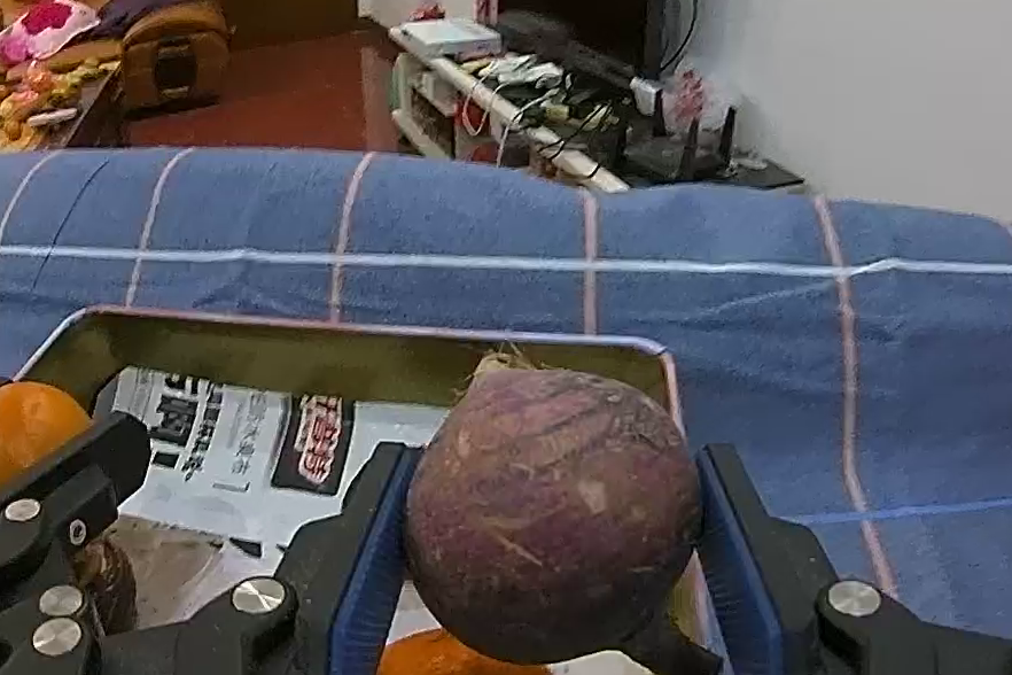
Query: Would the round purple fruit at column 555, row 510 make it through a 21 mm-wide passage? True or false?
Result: false
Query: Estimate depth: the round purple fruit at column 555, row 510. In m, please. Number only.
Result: 0.09
